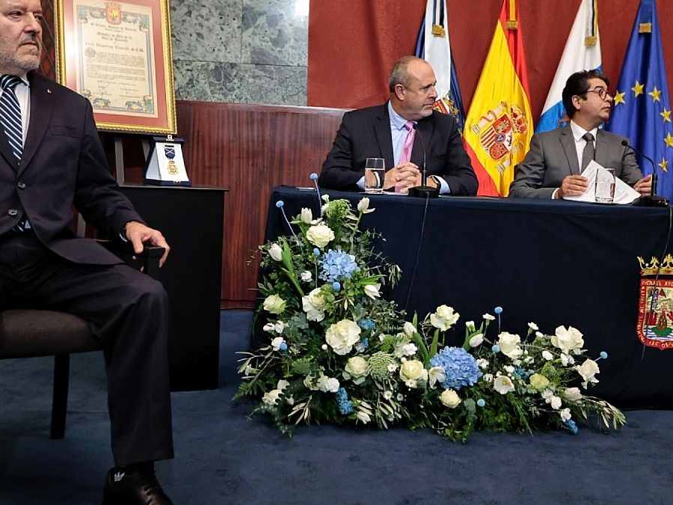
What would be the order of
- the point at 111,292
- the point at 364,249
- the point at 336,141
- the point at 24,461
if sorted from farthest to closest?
the point at 336,141
the point at 364,249
the point at 24,461
the point at 111,292

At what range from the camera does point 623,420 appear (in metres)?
2.70

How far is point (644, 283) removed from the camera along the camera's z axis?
2.79 m

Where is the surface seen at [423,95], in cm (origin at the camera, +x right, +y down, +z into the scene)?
(36, -66, 344)

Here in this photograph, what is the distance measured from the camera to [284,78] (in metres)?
4.86

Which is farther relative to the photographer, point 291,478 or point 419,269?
point 419,269

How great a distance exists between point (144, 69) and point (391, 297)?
1.82 meters

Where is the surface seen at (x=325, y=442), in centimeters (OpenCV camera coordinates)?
(-3, 57, 248)

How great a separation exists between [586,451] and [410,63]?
175cm

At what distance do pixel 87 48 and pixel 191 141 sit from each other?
3.40ft

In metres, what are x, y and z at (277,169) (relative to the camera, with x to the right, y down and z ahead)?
(-0.33, -0.47, 4.71)

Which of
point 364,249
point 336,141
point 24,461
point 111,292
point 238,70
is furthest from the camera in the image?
point 238,70

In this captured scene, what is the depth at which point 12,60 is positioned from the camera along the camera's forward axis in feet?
6.75

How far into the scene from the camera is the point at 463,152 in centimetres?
360

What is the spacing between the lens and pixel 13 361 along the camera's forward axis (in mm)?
3366

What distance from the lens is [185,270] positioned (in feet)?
9.87

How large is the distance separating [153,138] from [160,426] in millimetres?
2301

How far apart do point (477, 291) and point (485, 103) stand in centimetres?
218

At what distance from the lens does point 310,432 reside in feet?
8.42

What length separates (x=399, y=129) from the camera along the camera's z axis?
143 inches

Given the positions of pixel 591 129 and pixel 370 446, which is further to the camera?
pixel 591 129

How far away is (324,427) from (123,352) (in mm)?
953
